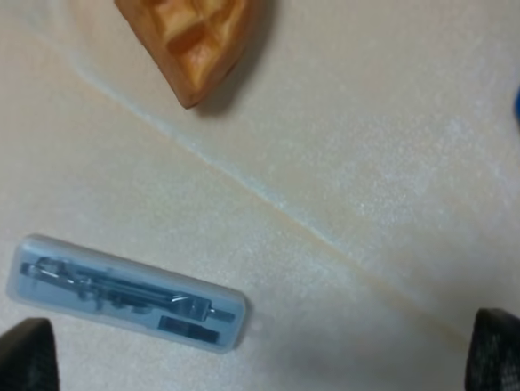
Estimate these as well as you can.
to get to the waffle at (x=196, y=39), which way does the gripper go and how far on each axis
A rough figure will do.

0.02 m left / 0.05 m up / 0.15 m forward

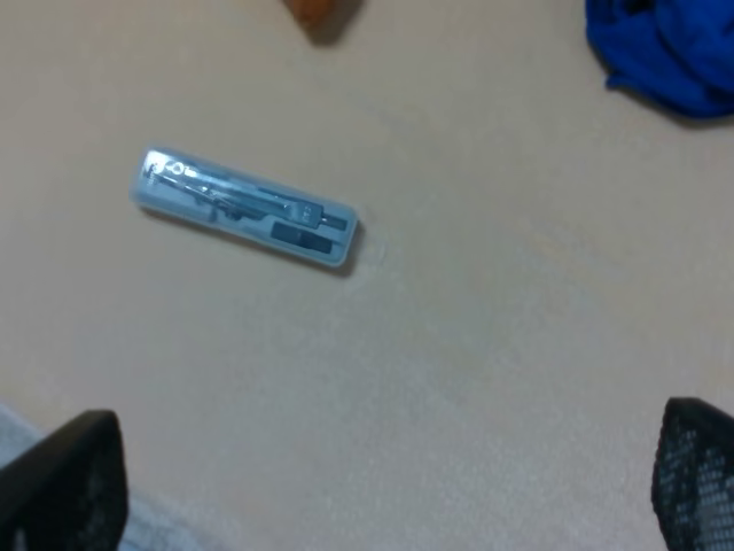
to get to the blue cloth at (x=666, y=51), which way does the gripper go and how far on each axis
A rough figure will do.

0.18 m right / 0.04 m up / 0.32 m forward

